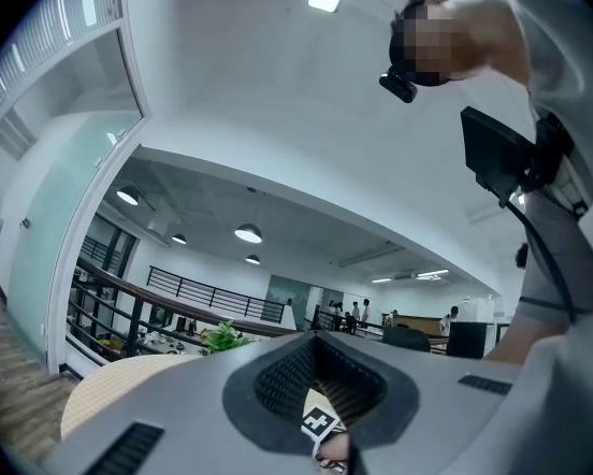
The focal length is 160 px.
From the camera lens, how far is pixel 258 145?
1.542m

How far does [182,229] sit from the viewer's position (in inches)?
218.95

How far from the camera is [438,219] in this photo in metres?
2.084

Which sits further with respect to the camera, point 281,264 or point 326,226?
point 281,264

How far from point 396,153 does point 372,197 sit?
1.376 m

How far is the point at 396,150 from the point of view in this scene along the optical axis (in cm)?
227.2

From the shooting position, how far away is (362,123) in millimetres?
2113

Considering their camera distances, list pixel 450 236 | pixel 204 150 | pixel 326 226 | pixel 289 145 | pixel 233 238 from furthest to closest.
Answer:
pixel 233 238 > pixel 326 226 > pixel 450 236 > pixel 289 145 > pixel 204 150

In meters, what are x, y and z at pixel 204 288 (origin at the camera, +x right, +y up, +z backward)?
(-3.610, -1.925, -5.751)

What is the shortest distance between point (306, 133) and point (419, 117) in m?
1.710

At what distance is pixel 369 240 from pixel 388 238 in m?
3.107

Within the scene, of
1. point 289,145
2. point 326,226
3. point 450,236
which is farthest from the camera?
point 326,226

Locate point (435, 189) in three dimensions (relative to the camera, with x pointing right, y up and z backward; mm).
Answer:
(2521, 940, -2335)

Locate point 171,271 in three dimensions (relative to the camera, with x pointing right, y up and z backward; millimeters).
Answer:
(-4826, -1203, -5385)

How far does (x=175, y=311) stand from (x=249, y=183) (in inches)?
48.12

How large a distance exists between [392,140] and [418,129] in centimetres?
44.1

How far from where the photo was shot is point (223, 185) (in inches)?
151.55

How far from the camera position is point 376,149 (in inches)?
82.63

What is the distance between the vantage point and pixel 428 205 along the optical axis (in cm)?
209.3

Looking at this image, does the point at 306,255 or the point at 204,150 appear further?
the point at 306,255

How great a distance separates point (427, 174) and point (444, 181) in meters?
0.392

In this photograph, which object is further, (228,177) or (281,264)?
(281,264)

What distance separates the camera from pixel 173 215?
4.328m
